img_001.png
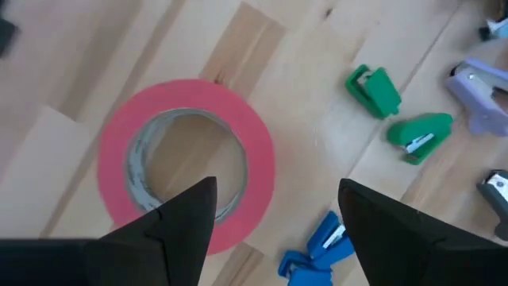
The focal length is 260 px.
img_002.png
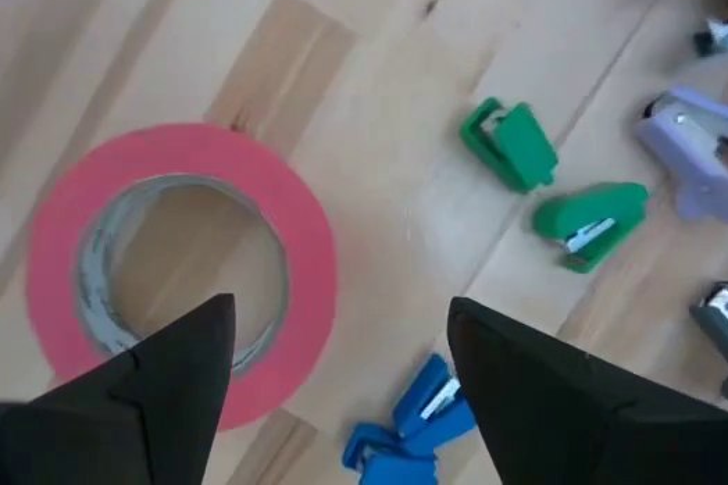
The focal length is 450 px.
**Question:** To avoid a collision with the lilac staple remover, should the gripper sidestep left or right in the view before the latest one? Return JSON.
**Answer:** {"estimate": "left"}

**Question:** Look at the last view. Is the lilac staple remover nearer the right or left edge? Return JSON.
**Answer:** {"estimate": "right"}

